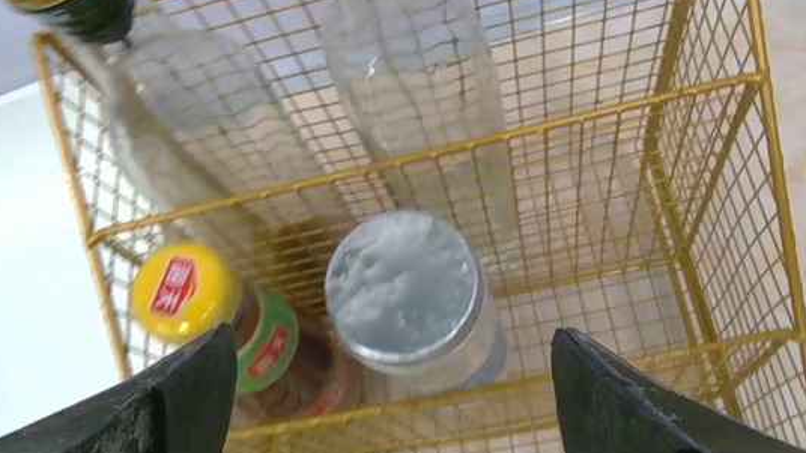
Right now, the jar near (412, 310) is 8 centimeters from the gripper tips.
